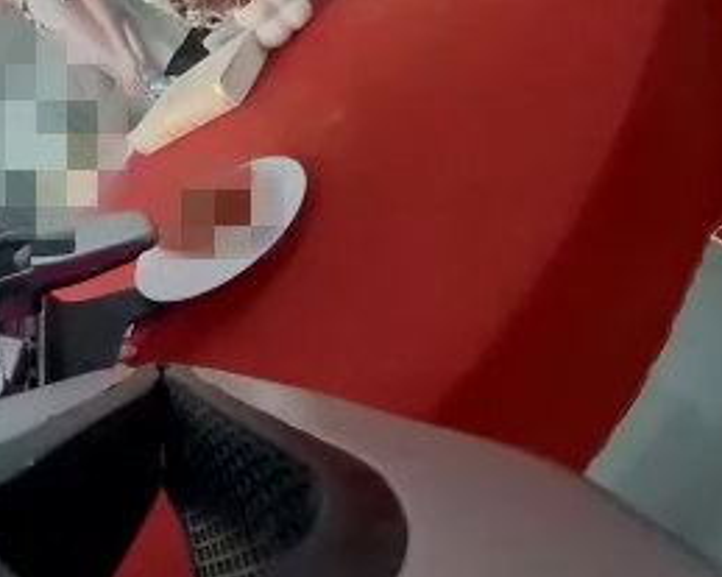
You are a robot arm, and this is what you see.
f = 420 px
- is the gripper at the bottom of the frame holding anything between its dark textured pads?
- No, I don't see anything held between the pads.
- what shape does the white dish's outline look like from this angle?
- an elongated oval
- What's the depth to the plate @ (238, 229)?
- 291 mm
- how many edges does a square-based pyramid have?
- It has eight edges, four around the base and four up to the apex.
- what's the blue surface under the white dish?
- It's red, not blue.
